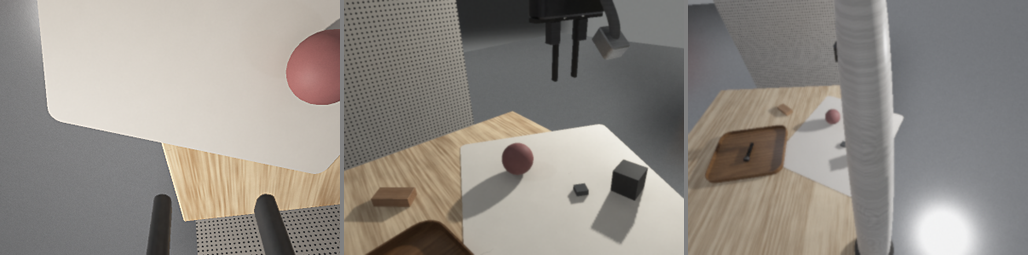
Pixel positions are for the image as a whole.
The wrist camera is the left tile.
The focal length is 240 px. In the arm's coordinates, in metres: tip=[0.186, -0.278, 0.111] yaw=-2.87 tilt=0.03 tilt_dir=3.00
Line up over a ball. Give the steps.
Ball: at (328, 67)
Going straight down, the gripper lands at: (194, 65)
Offset right in the picture ≈ 0.090 m
Offset up in the picture ≈ 0.015 m
Picture right, in the arm's axes = (cos(yaw), sin(yaw)) = (cos(-2.87), sin(-2.87)) = (-0.963, -0.268)
Picture up, in the arm's axes = (-sin(yaw), cos(yaw)) = (0.268, -0.963)
Move = offset right · picture right + offset up · picture up = 0.090 · (-0.963, -0.268) + 0.015 · (0.268, -0.963) = (-0.083, -0.039) m
New position = tip + move = (0.186, -0.278) + (-0.083, -0.039) = (0.103, -0.317) m
Distance to move = √((-0.083)² + (-0.039)²) = 0.092 m
Already lined up (within 0.02 m)? 0.092 ≥ 0.02, so no
